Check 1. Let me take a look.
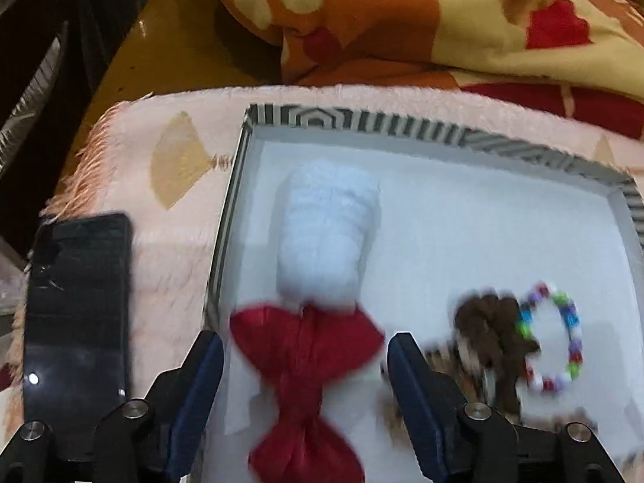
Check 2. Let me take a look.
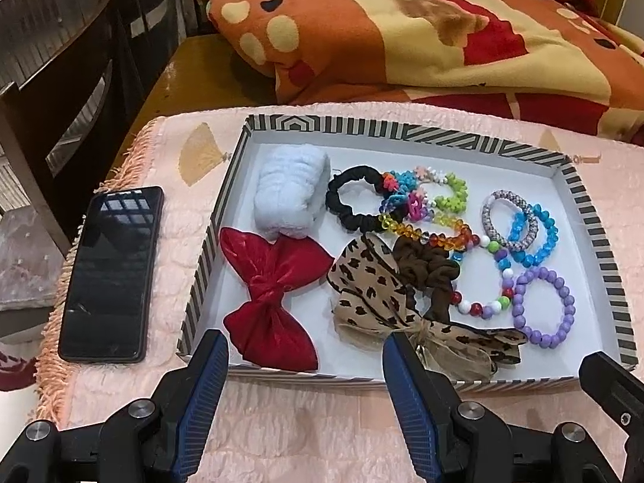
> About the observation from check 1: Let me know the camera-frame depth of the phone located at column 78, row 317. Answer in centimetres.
18.0 centimeters
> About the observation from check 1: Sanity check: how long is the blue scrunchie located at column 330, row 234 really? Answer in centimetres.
7.4 centimeters
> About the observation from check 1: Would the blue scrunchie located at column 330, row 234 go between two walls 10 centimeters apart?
yes
